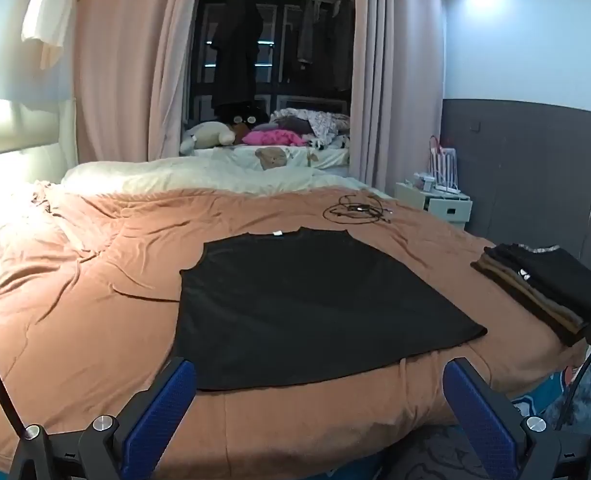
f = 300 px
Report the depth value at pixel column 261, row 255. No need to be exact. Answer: It's roughly 71 cm from the lens.
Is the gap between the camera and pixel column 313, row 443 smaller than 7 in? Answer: no
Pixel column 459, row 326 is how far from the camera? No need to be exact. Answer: Estimated at 44 cm.
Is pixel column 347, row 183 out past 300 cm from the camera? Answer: no
